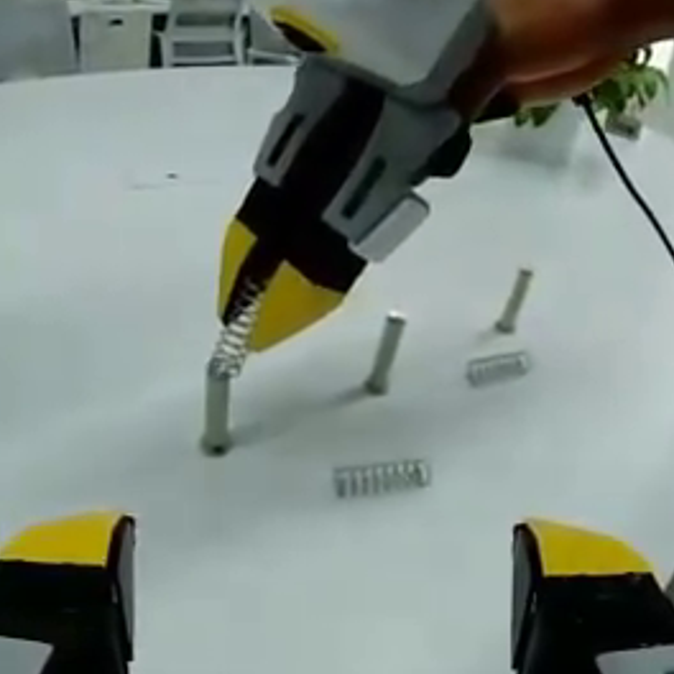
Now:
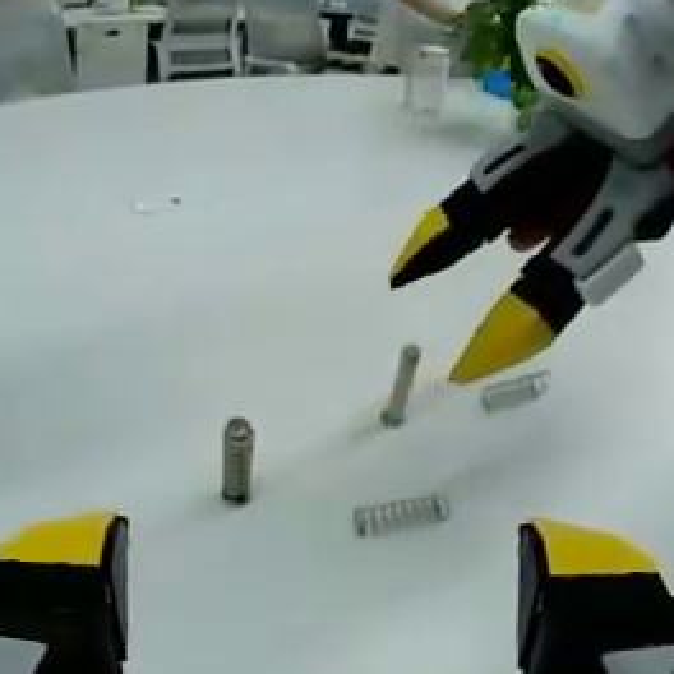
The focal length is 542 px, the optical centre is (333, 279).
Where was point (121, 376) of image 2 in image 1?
[109, 335]
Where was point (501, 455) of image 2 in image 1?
[484, 426]
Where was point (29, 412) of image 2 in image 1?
[16, 366]
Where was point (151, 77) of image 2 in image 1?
[153, 66]
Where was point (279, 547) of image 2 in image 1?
[257, 503]
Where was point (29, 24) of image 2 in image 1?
[34, 10]
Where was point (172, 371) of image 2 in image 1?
[159, 332]
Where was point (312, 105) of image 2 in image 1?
hidden
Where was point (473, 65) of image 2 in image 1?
hidden
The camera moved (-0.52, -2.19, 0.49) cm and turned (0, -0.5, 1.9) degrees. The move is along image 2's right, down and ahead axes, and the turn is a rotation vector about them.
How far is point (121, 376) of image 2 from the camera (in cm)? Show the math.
Same point in image 1: (109, 335)
Lens distortion: too large to triangulate
Depth ≈ 34.1 cm
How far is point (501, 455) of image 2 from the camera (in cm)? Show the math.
Same point in image 1: (484, 426)
Lens distortion: too large to triangulate
Depth ≈ 32.4 cm
